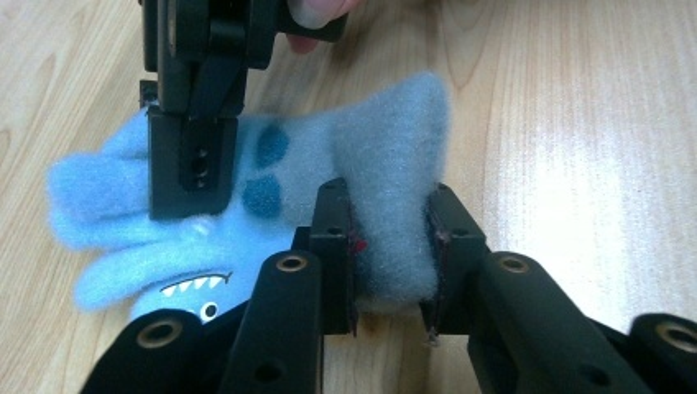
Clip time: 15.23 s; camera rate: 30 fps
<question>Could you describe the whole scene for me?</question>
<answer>A fuzzy blue glove with a cartoon face and darker blue spots lies on a light wood-grain surface. Black gripper jaws reach in from the bottom and hold its greyish-blue end, while another black mechanical device presses in from the top left. Part of a person's hand is visible at the top edge.</answer>
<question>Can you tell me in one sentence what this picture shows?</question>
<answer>A black gripper is closed around the end of a fuzzy blue glove lying on a wood-grain surface, with another black gripper-like device above it.</answer>
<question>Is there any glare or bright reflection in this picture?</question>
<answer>Yes, on the right side of the surface.</answer>
<question>How far from pixel (648, 192) is the blue glove seen at (313, 173), in mm?</question>
<answer>approximately 103 mm</answer>
<question>The blue glove seen at (313, 173): less than 42 mm from camera?</question>
<answer>no</answer>
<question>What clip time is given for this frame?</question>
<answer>The clip time given is 15.23 s.</answer>
